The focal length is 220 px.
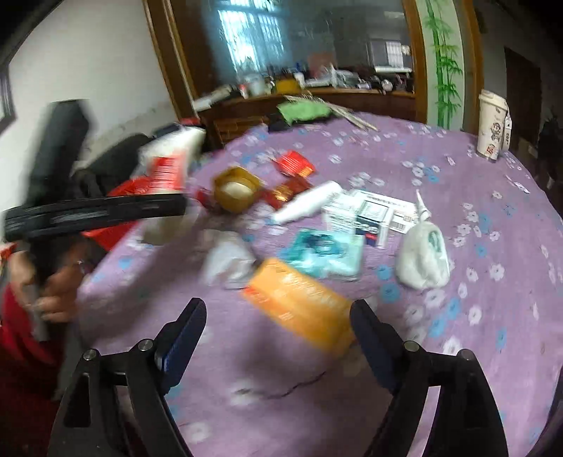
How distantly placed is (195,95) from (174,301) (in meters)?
1.348

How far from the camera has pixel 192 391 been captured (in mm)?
150

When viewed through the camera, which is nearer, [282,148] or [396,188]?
[396,188]

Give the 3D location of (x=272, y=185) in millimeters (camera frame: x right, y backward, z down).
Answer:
(-8, -361, -99)

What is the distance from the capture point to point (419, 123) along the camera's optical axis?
0.519m

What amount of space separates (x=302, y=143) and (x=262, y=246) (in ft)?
1.106

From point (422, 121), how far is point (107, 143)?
5.968 feet

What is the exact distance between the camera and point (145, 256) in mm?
297

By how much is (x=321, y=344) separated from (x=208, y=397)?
109 mm

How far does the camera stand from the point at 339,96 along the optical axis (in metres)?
0.694

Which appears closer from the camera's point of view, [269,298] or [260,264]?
[269,298]

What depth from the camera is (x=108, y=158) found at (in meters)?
0.958

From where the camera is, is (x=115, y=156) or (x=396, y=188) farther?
(x=115, y=156)

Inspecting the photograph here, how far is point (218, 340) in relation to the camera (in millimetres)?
186

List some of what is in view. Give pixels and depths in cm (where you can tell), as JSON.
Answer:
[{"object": "orange box", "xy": [299, 302]}, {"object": "teal tissue pack", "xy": [323, 253], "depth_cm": 20.5}, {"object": "crumpled white bag", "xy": [422, 257], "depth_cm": 15.5}, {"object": "gold tape roll", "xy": [235, 188], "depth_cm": 32.4}, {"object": "white bottle", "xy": [306, 204], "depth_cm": 26.9}]

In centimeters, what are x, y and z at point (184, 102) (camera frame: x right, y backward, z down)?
(-67.8, -121.6, -101.8)

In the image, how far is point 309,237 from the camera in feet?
0.737

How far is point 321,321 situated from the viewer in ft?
0.539
